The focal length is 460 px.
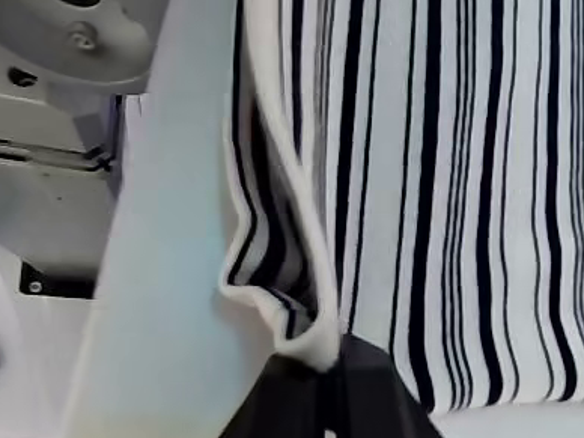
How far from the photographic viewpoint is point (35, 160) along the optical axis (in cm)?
26.6

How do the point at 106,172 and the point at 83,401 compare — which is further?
the point at 106,172

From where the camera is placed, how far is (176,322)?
11.3 cm

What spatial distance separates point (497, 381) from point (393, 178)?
74 millimetres

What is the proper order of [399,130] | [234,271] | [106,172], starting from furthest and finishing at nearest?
[106,172]
[399,130]
[234,271]

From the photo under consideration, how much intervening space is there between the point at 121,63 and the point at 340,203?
4.17 inches

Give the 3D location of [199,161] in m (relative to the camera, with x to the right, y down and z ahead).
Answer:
(-0.022, -0.013, 0.117)

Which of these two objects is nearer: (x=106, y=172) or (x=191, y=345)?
(x=191, y=345)

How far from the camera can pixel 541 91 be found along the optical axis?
163 mm

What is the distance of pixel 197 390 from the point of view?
0.368 ft

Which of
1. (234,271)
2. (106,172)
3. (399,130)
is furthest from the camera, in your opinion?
(106,172)

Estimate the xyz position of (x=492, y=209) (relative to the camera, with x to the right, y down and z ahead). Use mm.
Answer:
(69, -3, 153)

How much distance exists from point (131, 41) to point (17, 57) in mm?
40

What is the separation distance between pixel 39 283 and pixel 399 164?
614 millimetres

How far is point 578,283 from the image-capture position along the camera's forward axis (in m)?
0.151

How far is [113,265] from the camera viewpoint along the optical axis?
4.44 inches

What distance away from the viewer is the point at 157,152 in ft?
0.380

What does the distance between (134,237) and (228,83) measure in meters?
0.045

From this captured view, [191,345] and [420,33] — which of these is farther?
[420,33]

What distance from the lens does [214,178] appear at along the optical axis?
0.116 metres

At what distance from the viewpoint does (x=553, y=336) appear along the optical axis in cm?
14.4

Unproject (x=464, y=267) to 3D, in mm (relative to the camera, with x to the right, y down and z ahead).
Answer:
(58, 16, 147)
